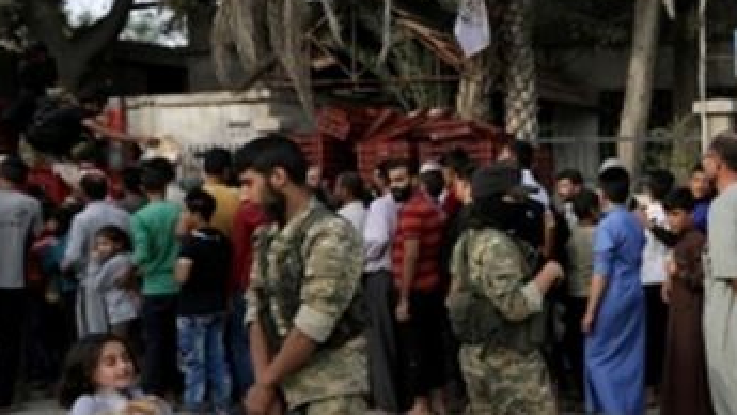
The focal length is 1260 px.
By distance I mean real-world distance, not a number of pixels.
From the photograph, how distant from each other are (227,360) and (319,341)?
460 cm

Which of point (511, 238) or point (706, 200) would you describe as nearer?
point (511, 238)

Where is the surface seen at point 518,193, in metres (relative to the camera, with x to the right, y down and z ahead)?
(0.61, -0.06, 5.09)

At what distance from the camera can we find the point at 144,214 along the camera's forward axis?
324 inches

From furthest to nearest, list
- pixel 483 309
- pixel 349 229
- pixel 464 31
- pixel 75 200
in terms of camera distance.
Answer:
pixel 464 31 > pixel 75 200 > pixel 483 309 > pixel 349 229

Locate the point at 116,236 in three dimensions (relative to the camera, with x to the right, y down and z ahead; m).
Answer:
(-1.67, 0.20, 8.44)

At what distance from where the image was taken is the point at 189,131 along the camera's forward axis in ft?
59.8

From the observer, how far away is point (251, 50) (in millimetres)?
14901

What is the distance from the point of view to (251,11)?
14.9 metres

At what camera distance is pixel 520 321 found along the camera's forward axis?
496 centimetres

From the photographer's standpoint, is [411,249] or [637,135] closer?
[411,249]

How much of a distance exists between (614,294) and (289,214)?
3780 mm

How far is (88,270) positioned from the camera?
28.1 ft

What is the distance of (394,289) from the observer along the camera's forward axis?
8.10 m

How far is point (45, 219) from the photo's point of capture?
9.32 metres

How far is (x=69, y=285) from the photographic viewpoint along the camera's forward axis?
8.94 metres

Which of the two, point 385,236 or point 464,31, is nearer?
point 385,236

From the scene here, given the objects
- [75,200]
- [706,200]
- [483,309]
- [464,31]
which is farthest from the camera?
[464,31]

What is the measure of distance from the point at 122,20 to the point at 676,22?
9531 mm

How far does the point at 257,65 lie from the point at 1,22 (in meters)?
5.30

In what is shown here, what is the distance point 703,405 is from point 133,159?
5.92 metres

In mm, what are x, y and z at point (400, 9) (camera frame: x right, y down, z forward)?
(452, -2729, 17597)

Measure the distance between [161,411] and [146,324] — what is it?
4292 mm
